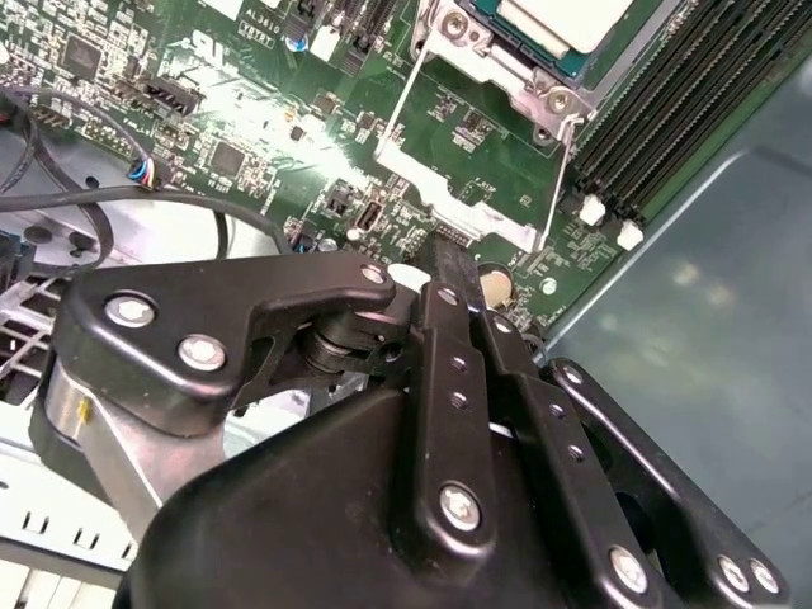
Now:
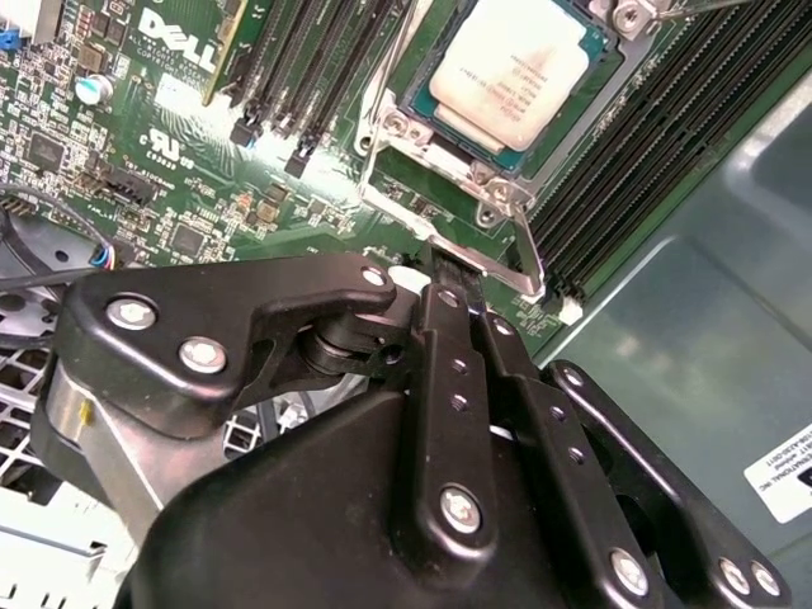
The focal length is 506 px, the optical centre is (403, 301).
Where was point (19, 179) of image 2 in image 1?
[53, 88]
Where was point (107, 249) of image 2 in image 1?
[145, 161]
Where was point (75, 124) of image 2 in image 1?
[114, 26]
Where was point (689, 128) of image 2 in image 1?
[766, 29]
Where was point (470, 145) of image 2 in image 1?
[532, 48]
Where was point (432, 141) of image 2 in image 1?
[493, 43]
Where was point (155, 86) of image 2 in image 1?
out of view
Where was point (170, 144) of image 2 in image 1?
[214, 48]
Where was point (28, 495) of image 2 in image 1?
hidden
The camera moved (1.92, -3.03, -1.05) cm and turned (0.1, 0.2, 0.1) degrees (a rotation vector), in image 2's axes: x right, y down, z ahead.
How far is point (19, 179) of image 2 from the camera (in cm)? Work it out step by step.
Match in image 1: (53, 88)
Lens distortion: small
Without the rotation = (53, 88) rotated by (-0.1, -0.2, -0.1) degrees = (50, 89)
Parallax in y = 89 − 179 = -90 px
Pixels from centre = 89 − 301 = -212 px
Depth = (focal length × move down − pixels from centre × move ahead) ÷ parallax = (506 × (-3.03) − (-212) × (-1.05)) ÷ (-90) = (-1533.18 − 222.6) ÷ (-90) = -1755.78 ÷ (-90) = 19.5 cm
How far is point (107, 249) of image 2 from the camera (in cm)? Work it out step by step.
Match in image 1: (145, 161)
Lens distortion: small
Without the rotation = (145, 161) rotated by (-0.1, -0.2, -0.1) degrees = (143, 162)
Parallax in y = 162 − 249 = -87 px
Pixels from centre = 162 − 301 = -139 px
Depth = (focal length × move down − pixels from centre × move ahead) ÷ parallax = (506 × (-3.03) − (-139) × (-1.05)) ÷ (-87) = (-1533.18 − 145.95) ÷ (-87) = -1679.13 ÷ (-87) = 19.3 cm
